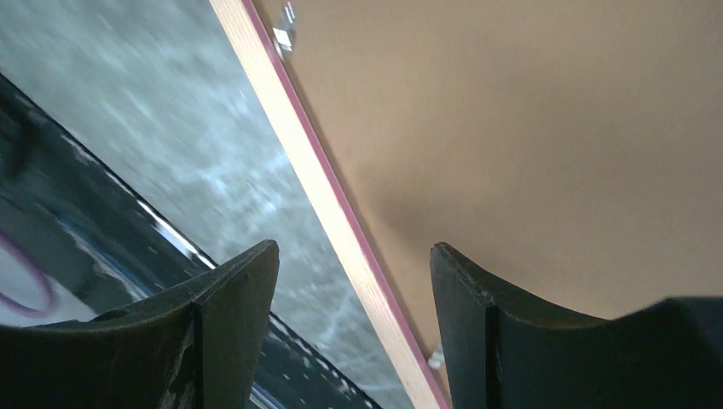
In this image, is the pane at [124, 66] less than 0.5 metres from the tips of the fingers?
Yep.
